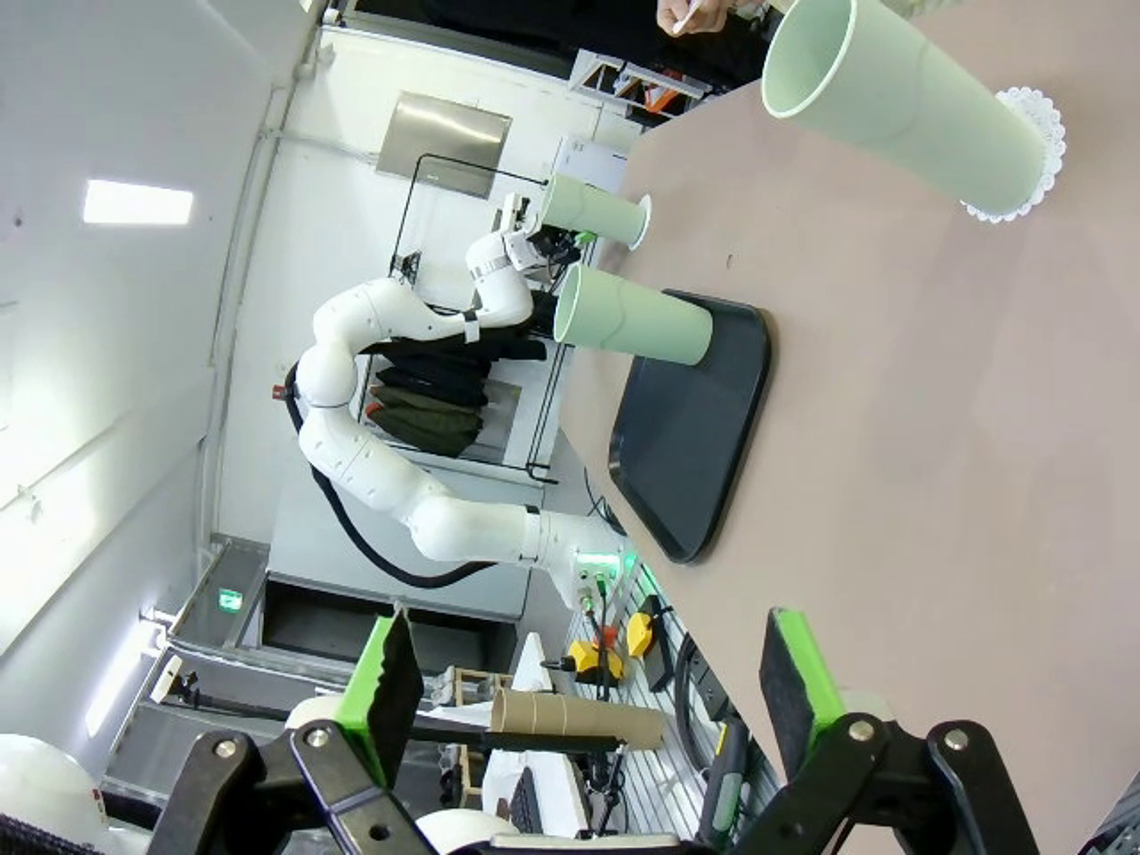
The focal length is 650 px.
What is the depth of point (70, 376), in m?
2.197
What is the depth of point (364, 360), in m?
4.320
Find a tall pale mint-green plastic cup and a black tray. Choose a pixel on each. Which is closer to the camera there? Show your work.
Tall pale mint-green plastic cup: pixel (852, 72), depth ≈ 24.2 cm
Black tray: pixel (683, 428), depth ≈ 70.4 cm
Compare the depths: 24.2 < 70.4
Closer: tall pale mint-green plastic cup
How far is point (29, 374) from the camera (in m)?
1.882
